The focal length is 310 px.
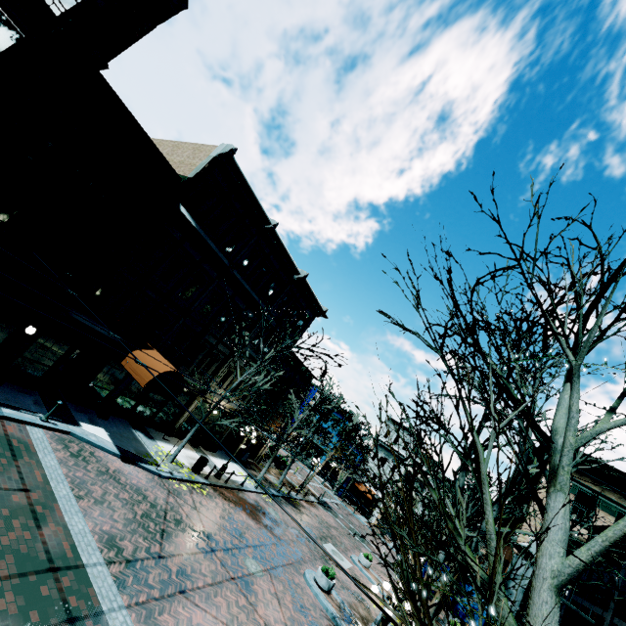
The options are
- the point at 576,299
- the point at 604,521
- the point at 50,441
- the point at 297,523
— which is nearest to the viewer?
the point at 297,523

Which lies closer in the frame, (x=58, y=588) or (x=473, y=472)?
(x=473, y=472)

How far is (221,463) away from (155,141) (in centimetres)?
2235

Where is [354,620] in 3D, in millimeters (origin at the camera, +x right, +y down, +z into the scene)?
(1947, 14404, 14656)

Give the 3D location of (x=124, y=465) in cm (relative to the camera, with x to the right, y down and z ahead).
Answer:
(-817, 660, 1359)

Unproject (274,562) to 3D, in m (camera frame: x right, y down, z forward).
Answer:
(-1.82, 11.80, 14.78)

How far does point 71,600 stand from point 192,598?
12.1ft

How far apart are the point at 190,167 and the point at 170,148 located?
13.0ft

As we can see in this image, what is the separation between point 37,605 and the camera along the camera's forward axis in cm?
636

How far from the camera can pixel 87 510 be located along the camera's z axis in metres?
9.70

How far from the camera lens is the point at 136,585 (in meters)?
8.43

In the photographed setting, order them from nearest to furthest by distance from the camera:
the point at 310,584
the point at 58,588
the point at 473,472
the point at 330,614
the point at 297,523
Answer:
the point at 473,472, the point at 297,523, the point at 58,588, the point at 330,614, the point at 310,584

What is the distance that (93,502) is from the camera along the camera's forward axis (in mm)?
10188

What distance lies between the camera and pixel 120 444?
14.7 meters

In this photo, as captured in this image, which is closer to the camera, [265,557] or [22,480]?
[22,480]

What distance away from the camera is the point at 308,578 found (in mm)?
15320

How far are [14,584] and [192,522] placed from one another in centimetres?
747

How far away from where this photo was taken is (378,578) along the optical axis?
75.4 ft

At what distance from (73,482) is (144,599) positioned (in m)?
4.55

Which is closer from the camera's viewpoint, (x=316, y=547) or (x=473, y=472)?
(x=473, y=472)

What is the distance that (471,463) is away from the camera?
296cm

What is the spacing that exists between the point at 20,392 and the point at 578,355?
17795 millimetres

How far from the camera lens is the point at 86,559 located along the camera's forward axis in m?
8.08
